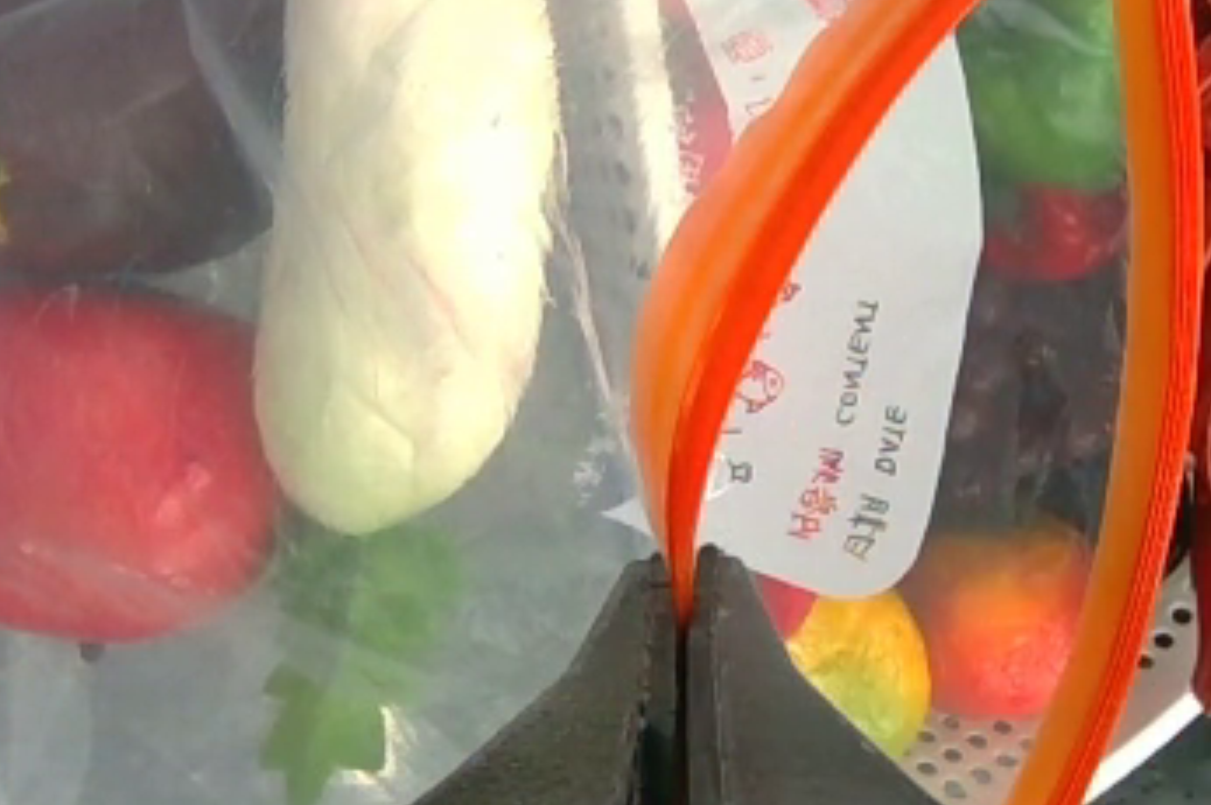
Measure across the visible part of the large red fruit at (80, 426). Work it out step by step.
Real size ≈ 6.9 cm
Opposite edges: (80, 292), (80, 638)
Size in pixels = 638 − 292 = 346 px
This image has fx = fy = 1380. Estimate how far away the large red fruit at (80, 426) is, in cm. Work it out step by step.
Depth = focal length × real size ÷ size in pixels = 1380 × 6.9 ÷ 346 = 27.5 cm
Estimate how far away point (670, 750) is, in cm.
9.9
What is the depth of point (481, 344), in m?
0.256
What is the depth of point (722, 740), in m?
0.094
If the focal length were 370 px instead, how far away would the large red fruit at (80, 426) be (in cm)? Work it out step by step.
Depth = focal length × real size ÷ size in pixels = 370 × 6.9 ÷ 346 = 7.4 cm
